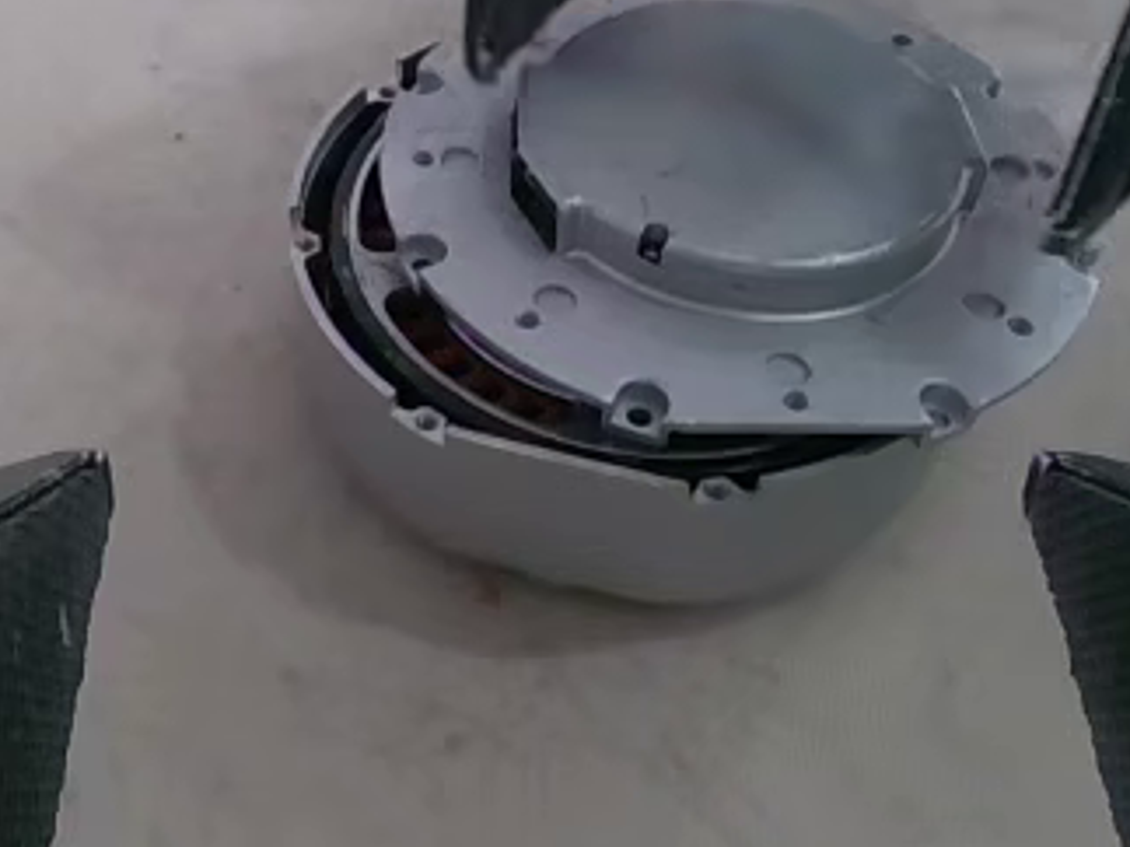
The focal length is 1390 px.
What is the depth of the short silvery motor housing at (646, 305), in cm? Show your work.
True span ≈ 9.0 cm
Edges: (318, 358), (1054, 241)
Span in the image = √((1054 - 318)² + (358 - 241)²) = 745 px
Distance from the camera = focal length · true span / span in the image = 1390 · 9.0 / 745 = 16.8 cm
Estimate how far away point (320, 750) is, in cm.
15.8
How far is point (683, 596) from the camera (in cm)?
16.6
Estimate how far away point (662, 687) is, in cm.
16.3
